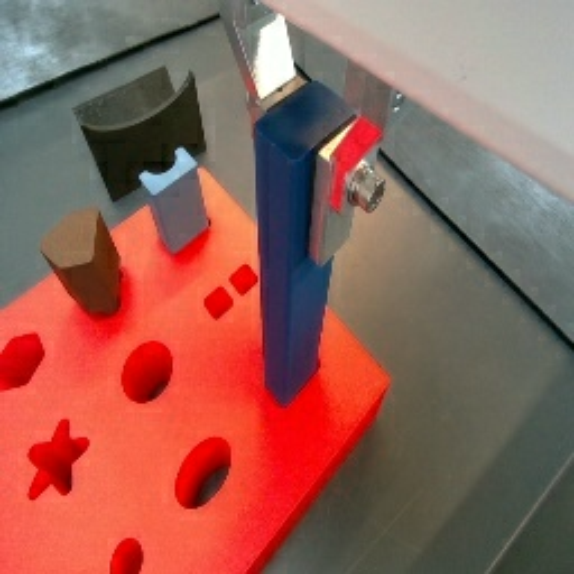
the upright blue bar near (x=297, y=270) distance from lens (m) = 0.148
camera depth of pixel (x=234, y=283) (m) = 0.286
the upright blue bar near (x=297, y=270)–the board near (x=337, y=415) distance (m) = 0.109
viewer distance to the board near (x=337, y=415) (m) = 0.228
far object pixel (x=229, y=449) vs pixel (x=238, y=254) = pixel (x=238, y=254)
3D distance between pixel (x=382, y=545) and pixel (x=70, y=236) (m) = 0.263
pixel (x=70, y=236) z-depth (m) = 0.234
